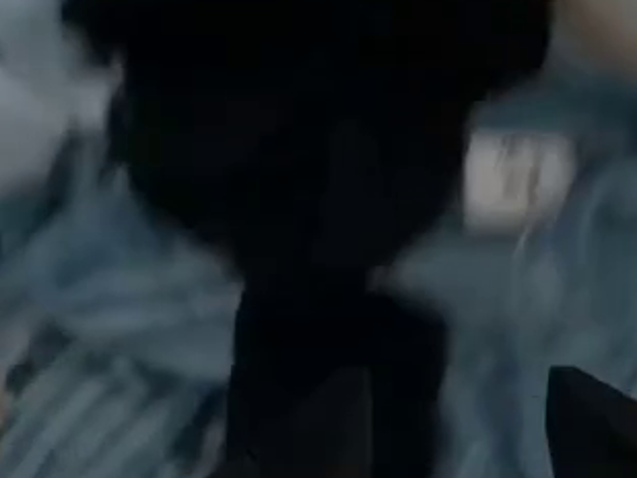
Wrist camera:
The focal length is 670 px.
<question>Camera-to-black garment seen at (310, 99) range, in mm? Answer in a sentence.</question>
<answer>I'd say 249 mm.</answer>
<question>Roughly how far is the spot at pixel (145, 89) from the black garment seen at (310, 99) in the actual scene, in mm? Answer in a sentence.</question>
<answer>My estimate is 61 mm.</answer>
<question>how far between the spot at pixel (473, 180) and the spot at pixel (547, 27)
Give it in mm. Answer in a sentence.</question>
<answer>I get 90 mm.</answer>
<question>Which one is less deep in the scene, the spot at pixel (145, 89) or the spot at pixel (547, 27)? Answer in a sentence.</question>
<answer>The spot at pixel (145, 89) is closest.</answer>
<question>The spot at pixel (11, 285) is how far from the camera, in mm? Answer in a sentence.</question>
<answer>It's about 272 mm away.</answer>
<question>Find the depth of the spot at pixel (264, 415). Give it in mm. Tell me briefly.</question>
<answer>Roughly 256 mm.</answer>
